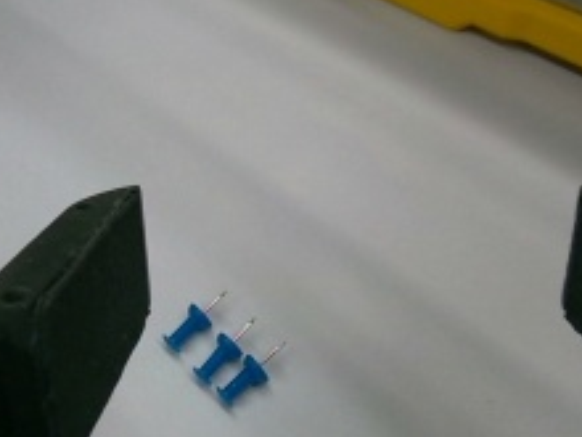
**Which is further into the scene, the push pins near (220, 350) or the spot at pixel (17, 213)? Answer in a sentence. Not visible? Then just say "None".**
Between the push pins near (220, 350) and the spot at pixel (17, 213), the object deeper in the scene is the spot at pixel (17, 213).

